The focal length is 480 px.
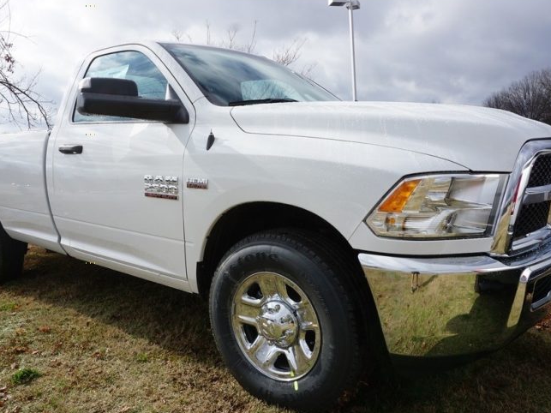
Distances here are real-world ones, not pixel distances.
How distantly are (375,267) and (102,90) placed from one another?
1708 mm

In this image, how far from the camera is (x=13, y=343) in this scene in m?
3.36

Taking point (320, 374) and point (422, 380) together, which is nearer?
point (320, 374)

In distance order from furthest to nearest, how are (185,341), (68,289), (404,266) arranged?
(68,289) > (185,341) > (404,266)

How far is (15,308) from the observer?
4047mm

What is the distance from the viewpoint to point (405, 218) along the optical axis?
1.98 m

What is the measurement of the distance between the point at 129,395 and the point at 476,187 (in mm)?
2080

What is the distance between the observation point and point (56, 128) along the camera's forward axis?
3.57 meters

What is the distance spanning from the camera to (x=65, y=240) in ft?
11.8

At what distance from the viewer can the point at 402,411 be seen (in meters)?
2.47

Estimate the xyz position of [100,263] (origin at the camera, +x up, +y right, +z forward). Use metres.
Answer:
(-0.40, -1.23, 3.33)

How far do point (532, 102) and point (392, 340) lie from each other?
5591 centimetres

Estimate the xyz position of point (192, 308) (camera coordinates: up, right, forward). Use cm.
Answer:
(-83, -68, 389)

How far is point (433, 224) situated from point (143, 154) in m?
1.71

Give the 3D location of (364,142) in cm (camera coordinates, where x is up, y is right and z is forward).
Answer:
(27, 38, 210)

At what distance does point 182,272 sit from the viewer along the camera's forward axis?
2767 millimetres

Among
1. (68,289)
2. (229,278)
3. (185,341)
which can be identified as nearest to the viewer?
(229,278)

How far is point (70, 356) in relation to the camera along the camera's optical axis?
3.13 m

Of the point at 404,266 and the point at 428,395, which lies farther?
the point at 428,395

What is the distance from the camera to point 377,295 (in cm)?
203

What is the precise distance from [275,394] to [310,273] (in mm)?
707

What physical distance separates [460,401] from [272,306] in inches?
44.5

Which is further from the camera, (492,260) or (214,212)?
(214,212)
